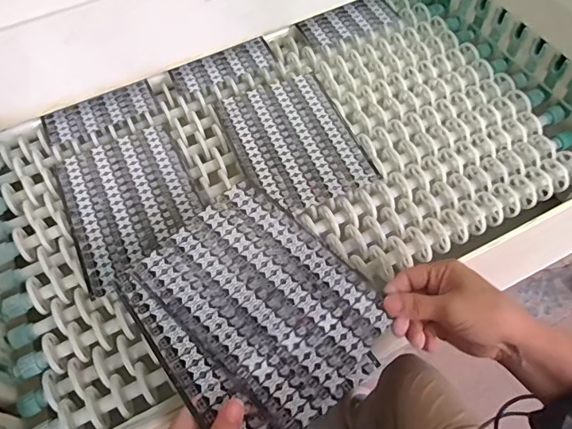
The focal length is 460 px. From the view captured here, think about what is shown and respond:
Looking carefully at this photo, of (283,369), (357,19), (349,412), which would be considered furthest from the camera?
(349,412)

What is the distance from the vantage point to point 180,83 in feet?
2.041

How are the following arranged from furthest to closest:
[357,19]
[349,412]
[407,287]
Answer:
1. [349,412]
2. [357,19]
3. [407,287]

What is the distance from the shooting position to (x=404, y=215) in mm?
527

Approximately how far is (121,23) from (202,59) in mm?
117

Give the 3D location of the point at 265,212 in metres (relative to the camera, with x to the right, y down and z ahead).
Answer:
(-0.019, -0.002, 0.440)

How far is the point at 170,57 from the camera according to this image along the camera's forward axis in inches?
24.42

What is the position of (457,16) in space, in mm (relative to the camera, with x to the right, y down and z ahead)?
(259, -299, 695)

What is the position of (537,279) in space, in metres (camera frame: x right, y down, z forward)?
(0.788, 0.203, 1.446)

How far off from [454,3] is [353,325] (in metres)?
0.543

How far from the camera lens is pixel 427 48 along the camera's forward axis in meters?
0.657

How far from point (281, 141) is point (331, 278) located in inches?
8.51

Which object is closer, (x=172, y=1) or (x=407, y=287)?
(x=407, y=287)

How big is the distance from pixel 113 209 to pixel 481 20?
1.843 feet

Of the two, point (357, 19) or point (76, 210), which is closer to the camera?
point (76, 210)

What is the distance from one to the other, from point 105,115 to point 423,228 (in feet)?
1.383

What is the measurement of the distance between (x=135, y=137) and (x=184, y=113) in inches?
2.97

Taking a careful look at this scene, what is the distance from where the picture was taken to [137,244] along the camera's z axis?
1.624 ft

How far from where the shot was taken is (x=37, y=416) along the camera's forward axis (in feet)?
1.419

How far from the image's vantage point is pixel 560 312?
1.413 m

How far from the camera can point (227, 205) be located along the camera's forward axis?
44.3 cm

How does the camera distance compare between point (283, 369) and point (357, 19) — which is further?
point (357, 19)

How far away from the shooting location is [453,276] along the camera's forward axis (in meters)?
0.394
